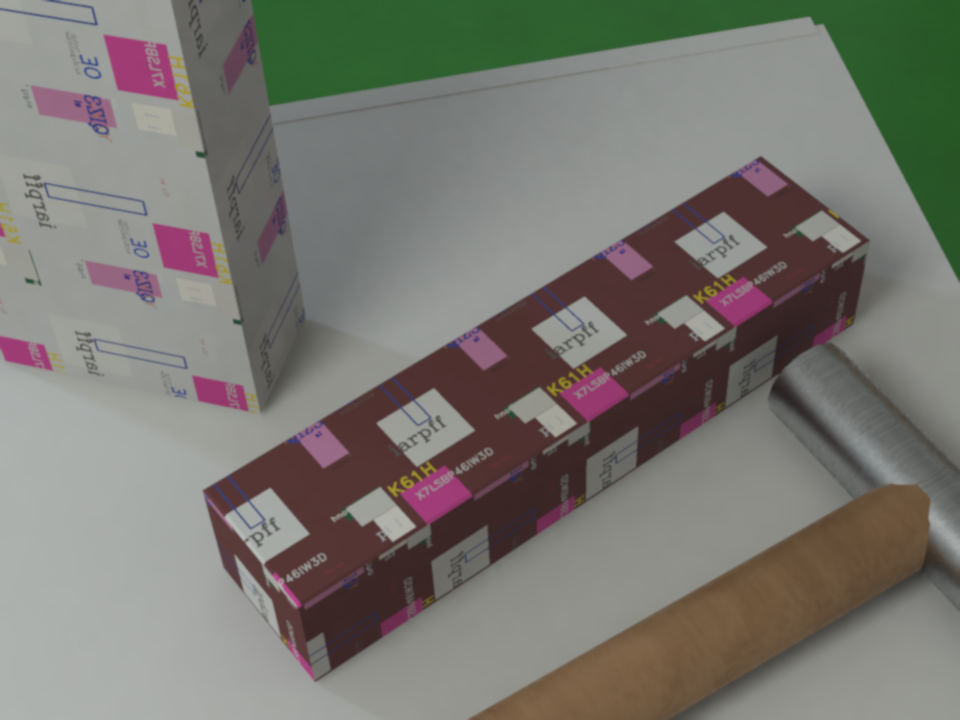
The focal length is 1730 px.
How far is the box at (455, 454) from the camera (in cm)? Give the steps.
Real span ≈ 20.3 cm
Edges: (246, 594), (828, 208)
Span in the image = √((828 − 246)² + (594 − 208)²) = 698 px
Distance = focal length × real span / span in the image = 1730 × 20.3 / 698 = 50.3 cm
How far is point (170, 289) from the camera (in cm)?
48.3
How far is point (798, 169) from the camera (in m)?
0.58
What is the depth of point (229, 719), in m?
0.45
